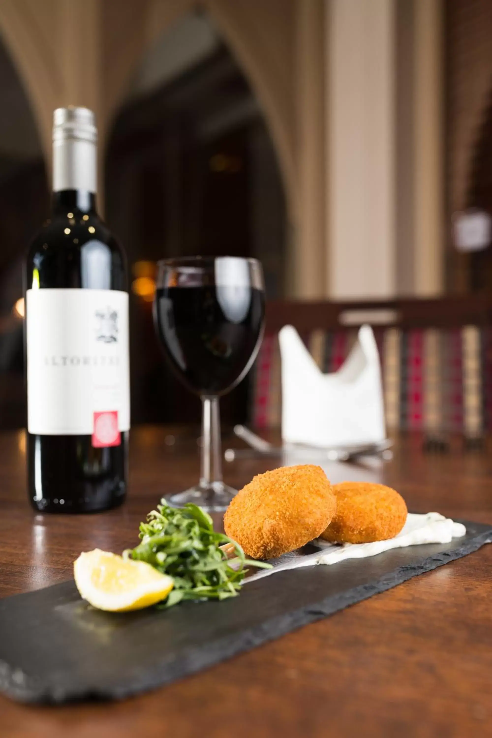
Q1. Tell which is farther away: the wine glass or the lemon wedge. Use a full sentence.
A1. Between the wine glass and the lemon wedge, the one lying at greater depth is the wine glass.

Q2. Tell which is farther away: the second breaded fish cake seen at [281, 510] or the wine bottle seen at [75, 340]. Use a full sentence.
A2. Between the second breaded fish cake seen at [281, 510] and the wine bottle seen at [75, 340], the one lying at greater depth is the wine bottle.

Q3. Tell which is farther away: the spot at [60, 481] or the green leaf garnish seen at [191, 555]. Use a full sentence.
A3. Between the spot at [60, 481] and the green leaf garnish seen at [191, 555], the one lying at greater depth is the spot at [60, 481].

